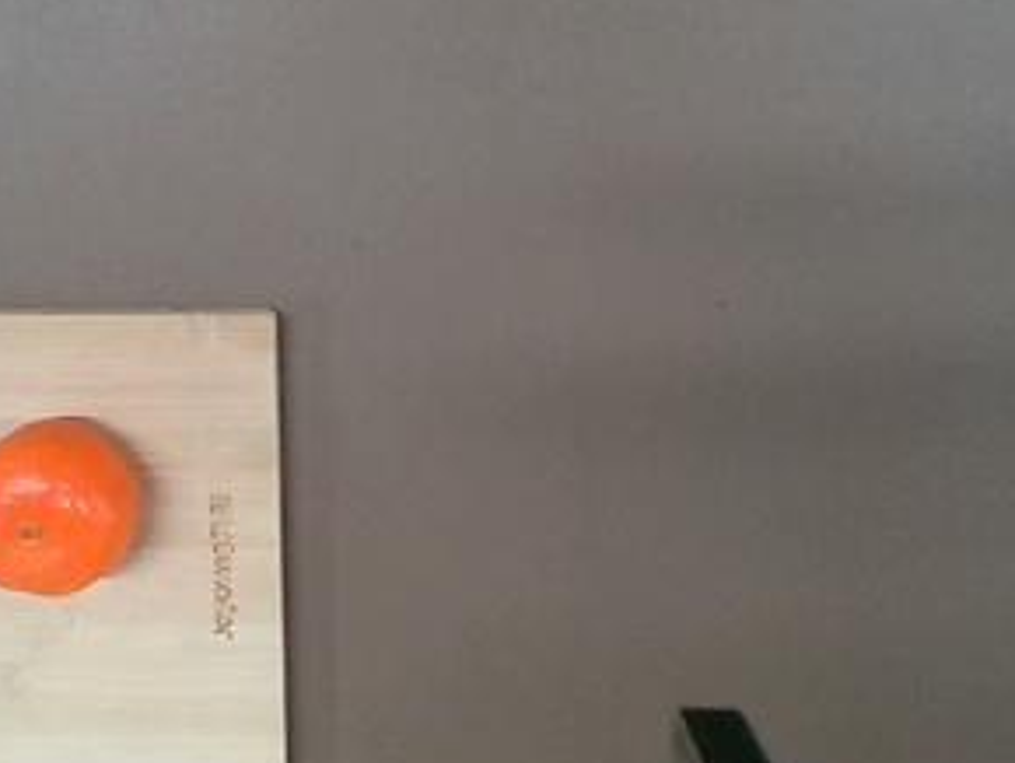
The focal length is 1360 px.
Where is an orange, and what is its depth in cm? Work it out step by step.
Position in the image: (57, 505)
Edge pixels: (54, 418), (54, 596)
Size in the image = 596 − 418 = 178 px
Physical size ≈ 7.6 cm
Distance = focal length × physical size / size in the image = 1360 × 7.6 / 178 = 58.1 cm
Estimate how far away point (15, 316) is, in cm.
61.3
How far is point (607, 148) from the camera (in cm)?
60.7
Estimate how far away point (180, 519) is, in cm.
62.5
